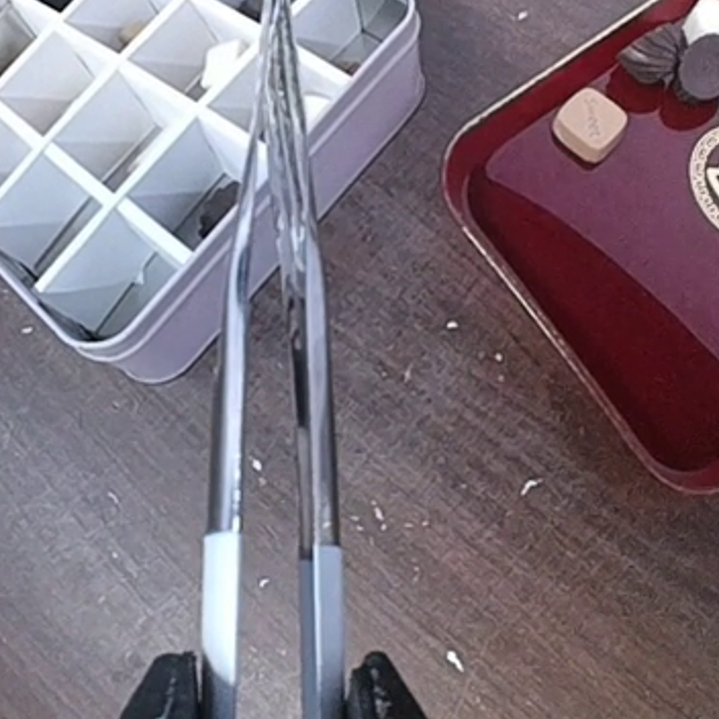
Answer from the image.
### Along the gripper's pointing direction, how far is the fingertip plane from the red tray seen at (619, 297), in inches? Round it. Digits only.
6

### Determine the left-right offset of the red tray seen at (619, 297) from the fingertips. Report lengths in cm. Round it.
13 right

